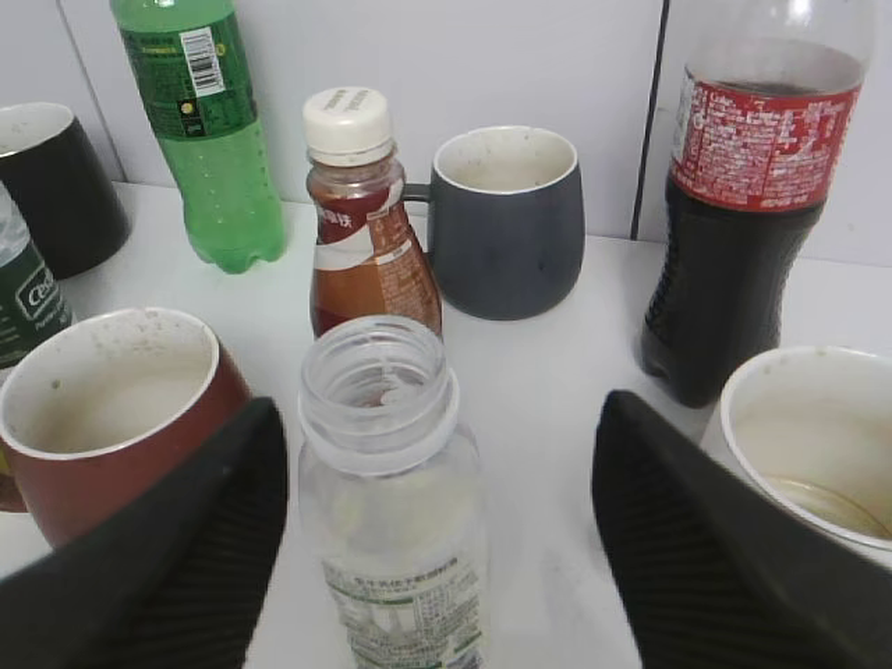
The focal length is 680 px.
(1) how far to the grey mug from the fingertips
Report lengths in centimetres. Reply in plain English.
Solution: I estimate 22 cm.
